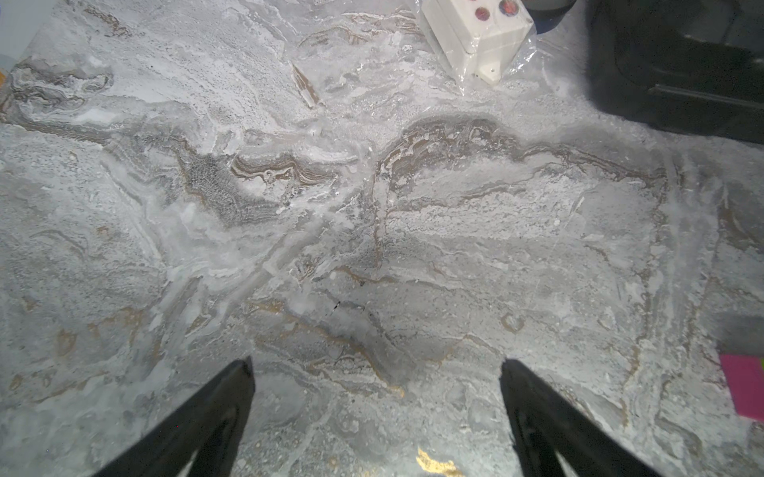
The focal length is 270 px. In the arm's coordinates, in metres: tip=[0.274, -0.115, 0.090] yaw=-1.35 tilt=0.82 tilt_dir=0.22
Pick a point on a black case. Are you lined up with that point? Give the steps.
Black case: pixel (675, 53)
Spot straight below the gripper: (375, 355)
Offset right in the picture ≈ 0.186 m
Offset up in the picture ≈ 0.165 m
Picture right, in the arm's axes = (cos(yaw), sin(yaw)) = (cos(-1.35), sin(-1.35)) = (0.219, -0.976)
Picture up, in the arm's axes = (-sin(yaw), cos(yaw)) = (0.976, 0.219)
Move = offset right × picture right + offset up × picture up = 0.186 × (0.219, -0.976) + 0.165 × (0.976, 0.219) = (0.202, -0.145) m
Target = tip + move = (0.274, -0.115) + (0.202, -0.145) = (0.476, -0.260) m
Length of the move = √(0.202² + (-0.145)²) = 0.249 m
Lined up (within 0.02 m)? 0.249 ≥ 0.02, so no
